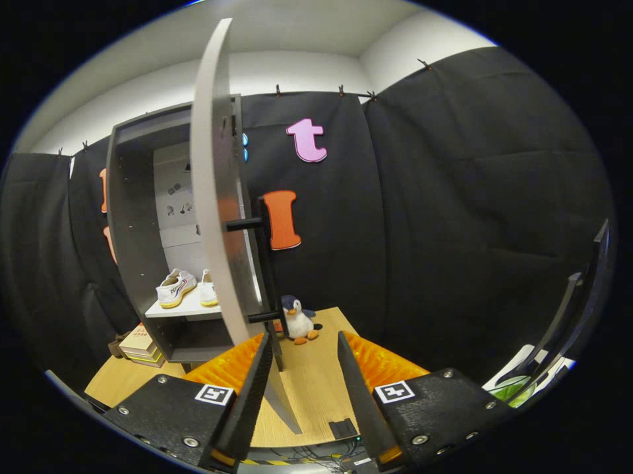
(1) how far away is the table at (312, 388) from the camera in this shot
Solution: 47.3cm
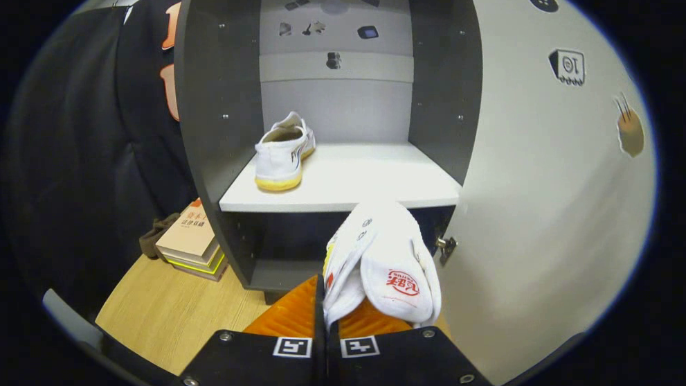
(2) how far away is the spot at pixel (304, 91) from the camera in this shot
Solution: 44.1cm
